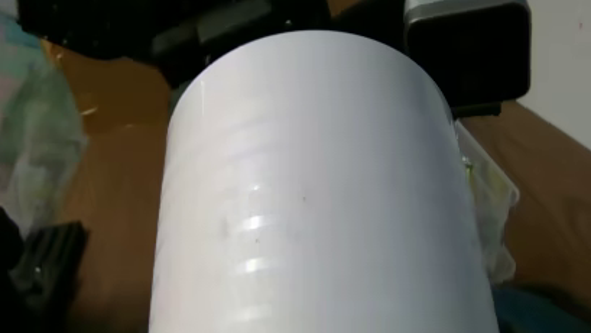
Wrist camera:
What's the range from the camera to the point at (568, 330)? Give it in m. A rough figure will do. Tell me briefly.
Looking through the camera, the point at (568, 330) is about 0.36 m away.
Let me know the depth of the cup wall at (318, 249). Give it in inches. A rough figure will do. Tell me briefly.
The cup wall at (318, 249) sits 3 in from the camera.
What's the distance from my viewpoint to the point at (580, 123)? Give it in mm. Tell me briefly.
In camera coordinates, the point at (580, 123) has a depth of 669 mm.
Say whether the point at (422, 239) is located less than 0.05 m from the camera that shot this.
no
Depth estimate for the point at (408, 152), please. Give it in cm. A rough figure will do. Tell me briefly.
The point at (408, 152) is at a depth of 8 cm.
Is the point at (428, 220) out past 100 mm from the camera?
no
